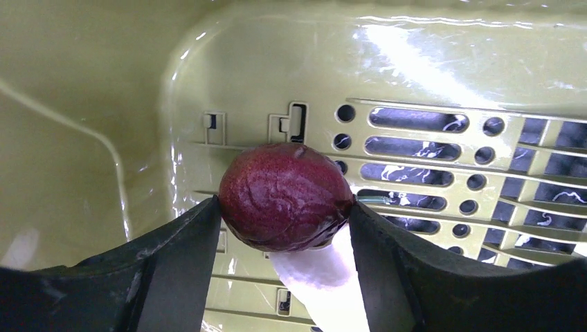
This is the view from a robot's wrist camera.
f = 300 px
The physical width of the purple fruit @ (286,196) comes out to 0.06 m.
